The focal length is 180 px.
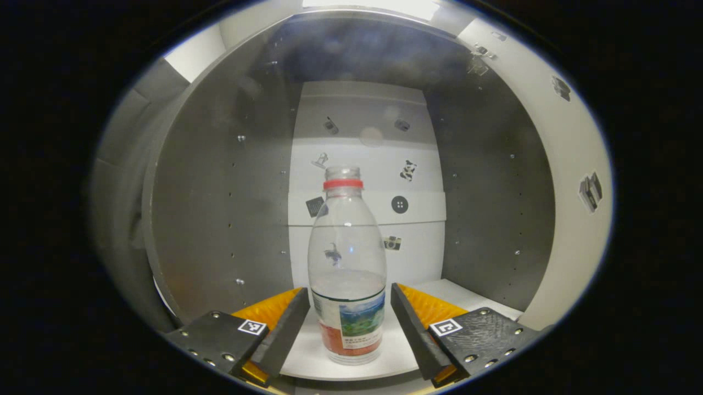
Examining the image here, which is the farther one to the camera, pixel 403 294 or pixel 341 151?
pixel 341 151

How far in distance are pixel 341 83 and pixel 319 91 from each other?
3.16 inches

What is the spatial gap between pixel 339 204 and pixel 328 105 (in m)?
0.402

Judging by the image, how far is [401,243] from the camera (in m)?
0.352

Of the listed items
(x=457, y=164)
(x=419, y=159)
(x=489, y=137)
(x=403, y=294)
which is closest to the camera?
(x=403, y=294)

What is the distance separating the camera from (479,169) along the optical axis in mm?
257

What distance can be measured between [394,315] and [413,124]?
0.497m

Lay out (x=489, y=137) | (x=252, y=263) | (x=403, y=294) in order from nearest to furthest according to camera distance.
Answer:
(x=403, y=294), (x=252, y=263), (x=489, y=137)

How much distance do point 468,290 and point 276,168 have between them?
46.3 cm

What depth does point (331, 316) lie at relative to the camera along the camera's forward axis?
105mm

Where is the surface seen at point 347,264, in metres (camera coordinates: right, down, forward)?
(-0.001, 0.049, 0.111)

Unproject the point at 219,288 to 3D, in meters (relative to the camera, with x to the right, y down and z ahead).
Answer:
(-0.116, 0.090, 0.103)

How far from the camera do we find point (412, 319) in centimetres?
8.4

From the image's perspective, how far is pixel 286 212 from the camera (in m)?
0.325

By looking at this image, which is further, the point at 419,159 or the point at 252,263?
the point at 419,159

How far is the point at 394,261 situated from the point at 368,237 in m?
0.268

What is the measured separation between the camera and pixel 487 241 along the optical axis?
231 millimetres

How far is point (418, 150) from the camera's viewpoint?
39.4cm

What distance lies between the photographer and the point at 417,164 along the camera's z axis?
0.386 metres

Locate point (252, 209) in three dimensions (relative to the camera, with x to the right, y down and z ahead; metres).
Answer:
(-0.121, 0.014, 0.195)

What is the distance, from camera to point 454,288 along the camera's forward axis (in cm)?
28.0

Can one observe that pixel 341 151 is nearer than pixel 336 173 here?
No

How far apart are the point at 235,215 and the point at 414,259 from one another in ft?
1.162
